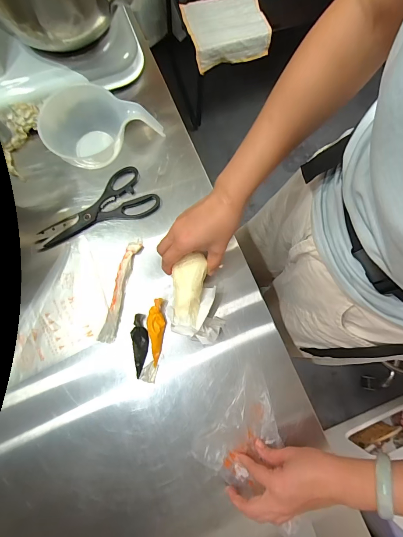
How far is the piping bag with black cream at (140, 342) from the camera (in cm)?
44.6
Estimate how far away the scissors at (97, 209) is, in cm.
48.8
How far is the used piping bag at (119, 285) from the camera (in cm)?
46.2
